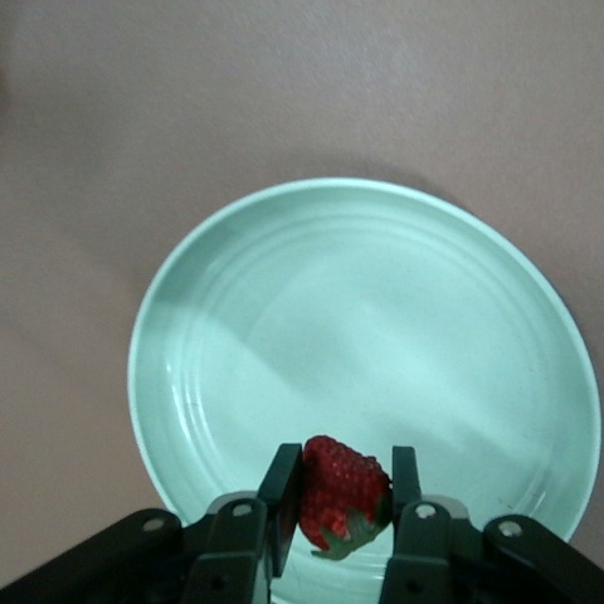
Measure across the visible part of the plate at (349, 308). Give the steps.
Real size: about 18.6 cm
Opposite edges: (130, 345), (591, 363)
Size in pixels = sqrt((591 - 130)^2 + (363 - 345)^2) = 461 px
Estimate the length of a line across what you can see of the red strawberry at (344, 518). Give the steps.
Real size: about 3.1 cm
Opposite edges: (342, 558), (349, 446)
Size in pixels = sqrt((349 - 342)^2 + (558 - 446)^2) = 112 px
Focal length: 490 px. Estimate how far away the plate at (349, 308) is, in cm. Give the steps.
Depth = focal length * real size / size in pixels = 490 * 18.6 / 461 = 19.8 cm
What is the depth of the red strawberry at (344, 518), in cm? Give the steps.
Depth = focal length * real size / size in pixels = 490 * 3.1 / 112 = 13.6 cm
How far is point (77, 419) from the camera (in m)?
0.26
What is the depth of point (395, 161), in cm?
19.5
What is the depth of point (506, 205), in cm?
19.0
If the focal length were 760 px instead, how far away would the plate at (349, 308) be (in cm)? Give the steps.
Depth = focal length * real size / size in pixels = 760 * 18.6 / 461 = 30.7 cm
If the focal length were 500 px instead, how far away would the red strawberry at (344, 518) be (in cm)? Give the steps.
Depth = focal length * real size / size in pixels = 500 * 3.1 / 112 = 13.8 cm
